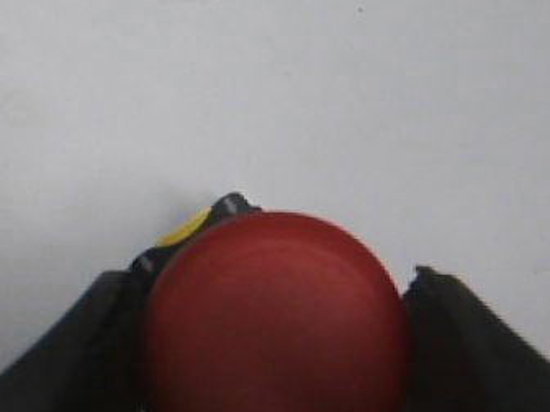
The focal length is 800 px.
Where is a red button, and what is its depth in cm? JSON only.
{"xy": [277, 347], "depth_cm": 11.0}
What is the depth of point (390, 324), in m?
0.114
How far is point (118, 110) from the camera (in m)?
0.186
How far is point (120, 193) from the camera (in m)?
0.182
